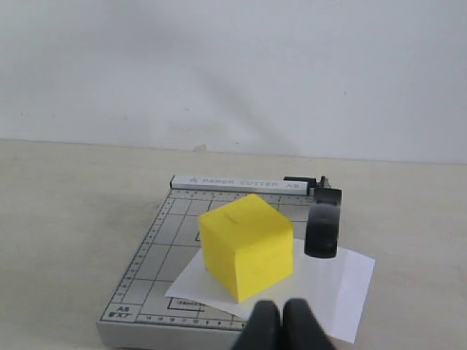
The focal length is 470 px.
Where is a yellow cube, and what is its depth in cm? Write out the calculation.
Pixel: (246, 236)
Edges: (231, 203), (266, 288)
Apparent span = sqrt((266 - 231)^2 + (288 - 203)^2) = 92 px
Actual span: about 8.4 cm
Distance from the camera = focal length * actual span / apparent span = 470 * 8.4 / 92 = 42.9 cm
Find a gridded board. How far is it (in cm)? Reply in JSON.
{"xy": [140, 318], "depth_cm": 40.4}
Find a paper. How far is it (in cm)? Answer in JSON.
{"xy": [335, 284], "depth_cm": 43.7}
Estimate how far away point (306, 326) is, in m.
0.10
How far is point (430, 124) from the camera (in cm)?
64.5
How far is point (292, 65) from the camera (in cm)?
62.3
